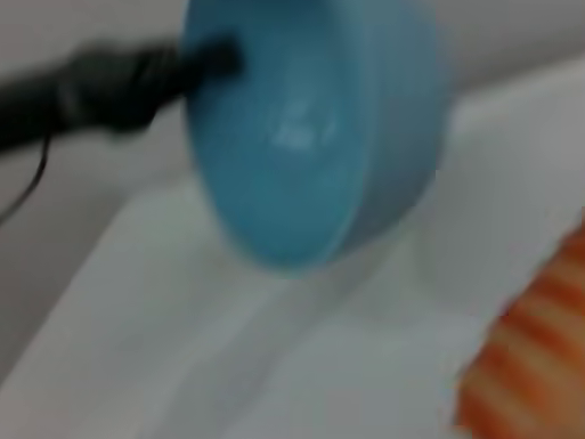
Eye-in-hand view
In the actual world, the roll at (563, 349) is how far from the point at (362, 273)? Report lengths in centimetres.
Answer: 21.1 cm.
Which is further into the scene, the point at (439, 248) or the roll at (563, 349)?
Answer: The point at (439, 248).
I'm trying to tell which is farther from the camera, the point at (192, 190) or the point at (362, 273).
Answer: The point at (192, 190).
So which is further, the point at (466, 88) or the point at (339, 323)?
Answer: The point at (466, 88).
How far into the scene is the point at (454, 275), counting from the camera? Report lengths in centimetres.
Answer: 39.7 cm.
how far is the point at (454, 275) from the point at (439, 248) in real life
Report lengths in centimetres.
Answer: 3.0 cm.
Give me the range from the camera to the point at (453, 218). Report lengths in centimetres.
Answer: 43.4 cm.
